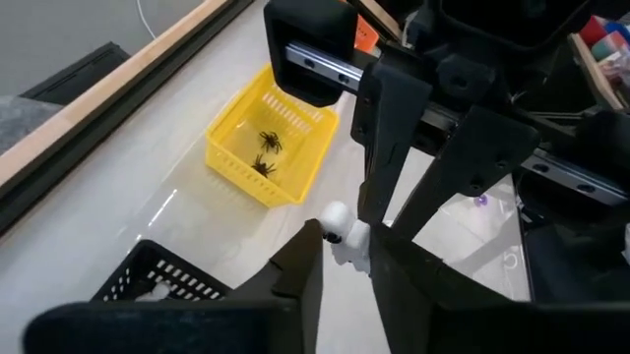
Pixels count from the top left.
Which object is closer to the gripper's fingertips in 3D space, the black basket at (152,265) or the yellow basket at (263,111)?
A. the yellow basket
B. the black basket
B
Looking at the picture, is the spider at (272,144) to the right or to the left of the fingertips?
A. left
B. right
A
Imagine the robot picked up the spider at (272,144) and placed it at the black basket at (152,265). Would it have moved the object closer to the camera or farther from the camera?
A. closer
B. farther
A
For reaching the black basket at (152,265), does the spider at (272,144) go up or down in the picture?
A. down
B. up
A
